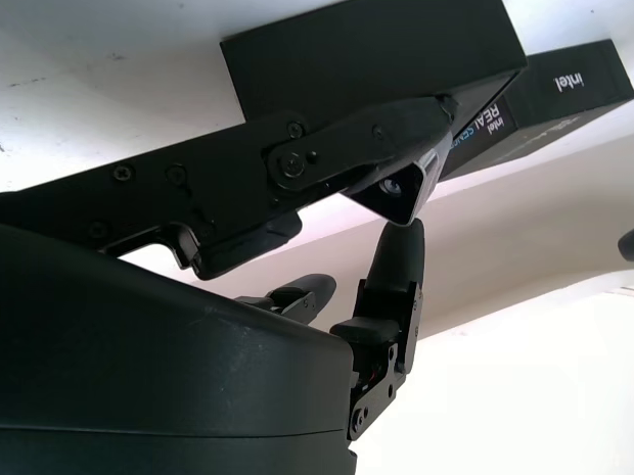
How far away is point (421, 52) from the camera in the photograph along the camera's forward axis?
0.129 meters

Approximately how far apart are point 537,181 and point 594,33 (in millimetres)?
747

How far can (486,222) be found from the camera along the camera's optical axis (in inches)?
35.74

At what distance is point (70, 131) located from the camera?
0.142 metres

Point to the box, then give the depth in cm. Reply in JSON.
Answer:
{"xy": [368, 44], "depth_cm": 12.9}

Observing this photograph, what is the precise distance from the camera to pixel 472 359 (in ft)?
3.179

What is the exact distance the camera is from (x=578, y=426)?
1.006m

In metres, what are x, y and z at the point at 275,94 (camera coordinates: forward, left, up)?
(0.125, 0.013, 0.045)

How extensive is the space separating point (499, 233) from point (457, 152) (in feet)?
2.391

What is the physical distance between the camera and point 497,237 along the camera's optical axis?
918mm

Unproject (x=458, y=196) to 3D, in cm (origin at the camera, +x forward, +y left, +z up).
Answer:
(88.8, -31.5, 9.1)

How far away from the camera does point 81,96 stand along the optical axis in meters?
0.126

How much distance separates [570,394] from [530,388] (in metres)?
0.112

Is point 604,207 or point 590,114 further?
point 604,207

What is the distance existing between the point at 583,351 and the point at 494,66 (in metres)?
1.126

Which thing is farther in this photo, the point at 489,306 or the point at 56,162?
the point at 489,306

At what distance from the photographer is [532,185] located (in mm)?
898

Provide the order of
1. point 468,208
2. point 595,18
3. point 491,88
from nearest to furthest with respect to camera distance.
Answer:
point 491,88, point 595,18, point 468,208
